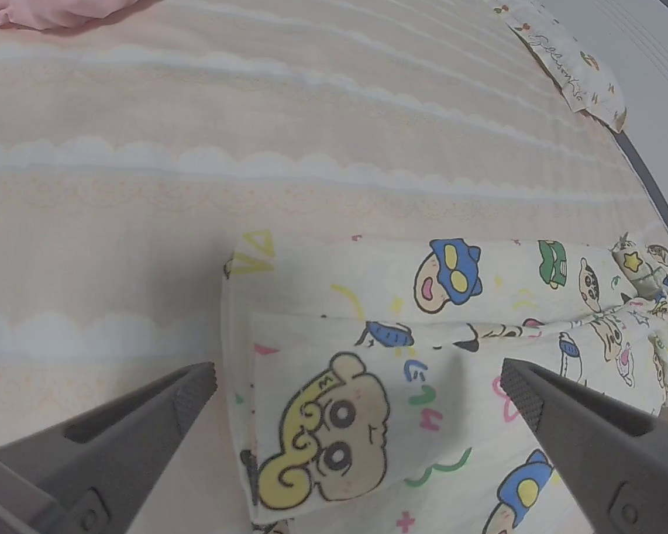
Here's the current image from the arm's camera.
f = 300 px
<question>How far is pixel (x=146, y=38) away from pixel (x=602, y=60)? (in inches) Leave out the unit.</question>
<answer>46.7</answer>
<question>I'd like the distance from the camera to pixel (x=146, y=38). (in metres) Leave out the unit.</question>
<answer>0.140</answer>
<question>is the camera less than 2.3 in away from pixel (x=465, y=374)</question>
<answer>no</answer>
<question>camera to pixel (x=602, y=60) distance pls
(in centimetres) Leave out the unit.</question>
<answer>59.9</answer>
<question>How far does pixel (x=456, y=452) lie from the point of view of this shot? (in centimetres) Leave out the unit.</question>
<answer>11.0</answer>
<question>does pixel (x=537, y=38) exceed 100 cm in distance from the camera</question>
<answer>no</answer>
